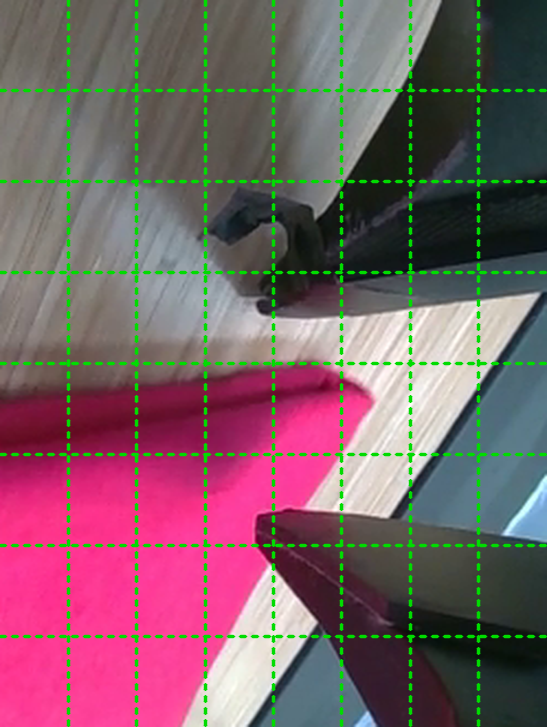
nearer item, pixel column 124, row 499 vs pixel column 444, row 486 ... pixel column 124, row 499
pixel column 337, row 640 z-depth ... 4.2 inches
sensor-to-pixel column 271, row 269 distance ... 5.6 inches
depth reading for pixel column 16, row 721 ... 6.0 inches
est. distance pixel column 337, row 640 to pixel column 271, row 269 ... 2.5 inches
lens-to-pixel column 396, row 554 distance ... 4.4 inches
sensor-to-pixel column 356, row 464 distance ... 8.8 inches
